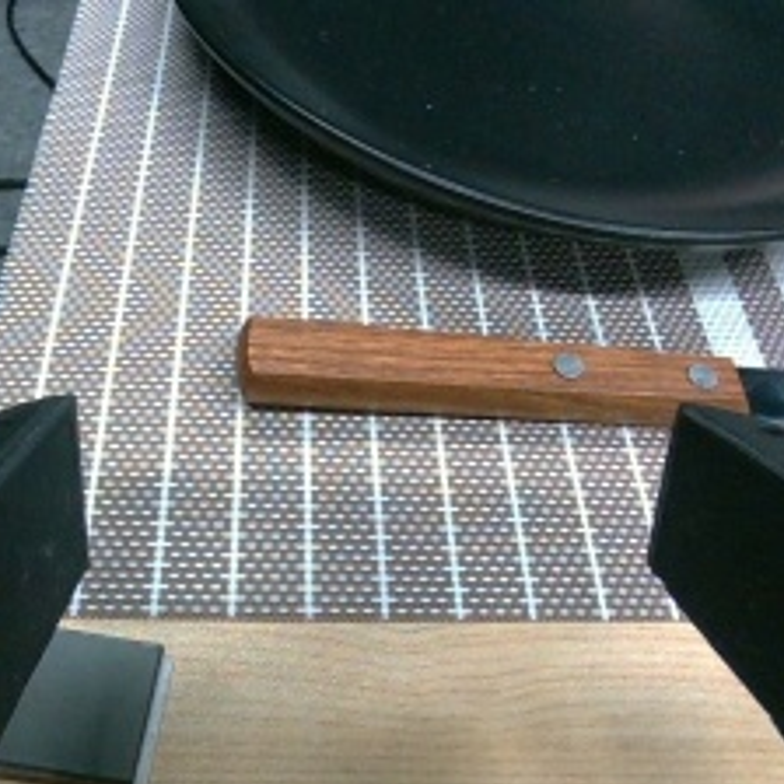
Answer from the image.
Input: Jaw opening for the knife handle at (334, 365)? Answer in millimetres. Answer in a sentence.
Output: The span of the knife handle at (334, 365) from edge to edge is 15 mm.
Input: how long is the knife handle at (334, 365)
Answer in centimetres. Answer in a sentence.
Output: Based on the photo, the length of the knife handle at (334, 365) is estimated at 9.8 cm.
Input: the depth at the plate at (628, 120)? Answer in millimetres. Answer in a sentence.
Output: The depth of the plate at (628, 120) is 195 mm.
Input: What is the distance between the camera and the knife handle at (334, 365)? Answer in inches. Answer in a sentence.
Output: The camera sees the knife handle at (334, 365) at a depth of 5.4 in.
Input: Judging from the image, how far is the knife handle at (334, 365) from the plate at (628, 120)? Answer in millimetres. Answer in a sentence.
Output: The segment joining the knife handle at (334, 365) and the plate at (628, 120) has a length of 118 mm.
